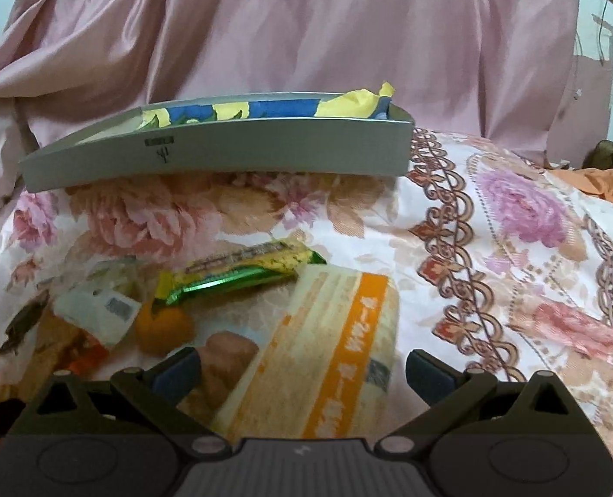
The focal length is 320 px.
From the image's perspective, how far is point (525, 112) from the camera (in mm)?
476

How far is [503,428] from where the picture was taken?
0.051m

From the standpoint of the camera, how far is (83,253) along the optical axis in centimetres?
25.0

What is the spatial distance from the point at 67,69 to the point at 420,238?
477 mm

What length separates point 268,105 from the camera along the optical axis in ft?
1.311

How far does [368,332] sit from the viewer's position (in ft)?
0.411

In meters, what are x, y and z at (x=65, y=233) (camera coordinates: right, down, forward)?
(-0.253, -0.021, 0.268)

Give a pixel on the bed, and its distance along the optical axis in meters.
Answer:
[516, 242], 0.220 meters

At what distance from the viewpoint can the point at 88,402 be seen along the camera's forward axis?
0.191 feet

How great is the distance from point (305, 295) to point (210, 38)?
53.6cm

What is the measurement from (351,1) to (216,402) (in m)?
0.545

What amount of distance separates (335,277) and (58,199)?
1.023 ft

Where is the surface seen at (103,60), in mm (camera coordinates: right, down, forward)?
(-281, -273, 327)

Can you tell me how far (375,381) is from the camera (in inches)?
4.27

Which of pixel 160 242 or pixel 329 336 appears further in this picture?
pixel 160 242

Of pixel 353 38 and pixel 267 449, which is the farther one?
pixel 353 38

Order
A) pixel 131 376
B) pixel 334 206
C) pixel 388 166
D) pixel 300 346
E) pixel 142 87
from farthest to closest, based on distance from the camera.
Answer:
1. pixel 142 87
2. pixel 334 206
3. pixel 388 166
4. pixel 300 346
5. pixel 131 376

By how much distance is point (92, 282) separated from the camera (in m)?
0.192
